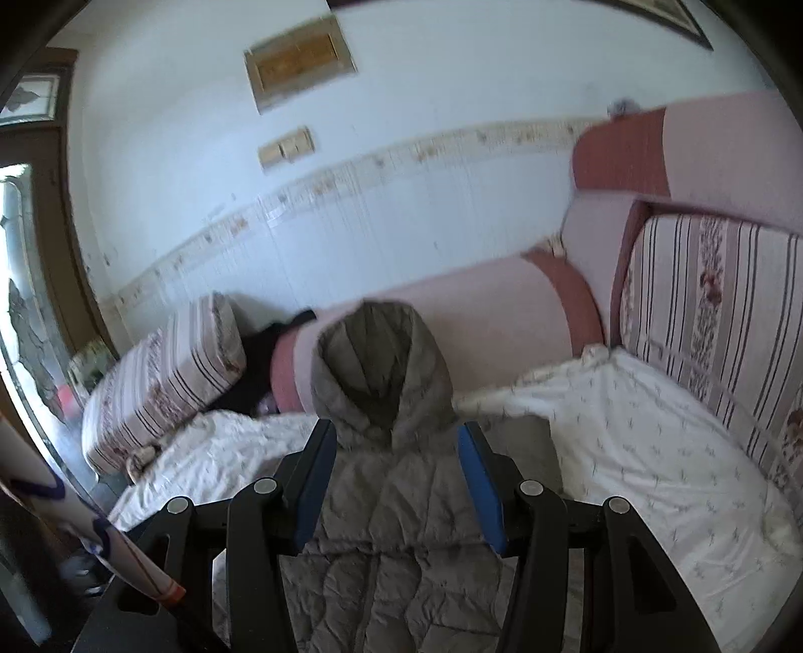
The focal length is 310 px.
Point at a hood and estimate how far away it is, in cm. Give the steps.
Pixel: (380, 375)
Opposite edges: (311, 379), (447, 372)
Size in the image = sqrt((447 - 311)^2 + (379 - 372)^2) = 136 px
Physical size ≈ 26.4 cm
Depth = focal length * physical size / size in the image = 310 * 26.4 / 136 = 60.2 cm
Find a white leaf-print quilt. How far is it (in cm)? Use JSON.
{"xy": [631, 434], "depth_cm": 38.3}
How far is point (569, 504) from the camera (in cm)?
7.0
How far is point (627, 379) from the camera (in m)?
0.491
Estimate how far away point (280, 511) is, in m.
0.069
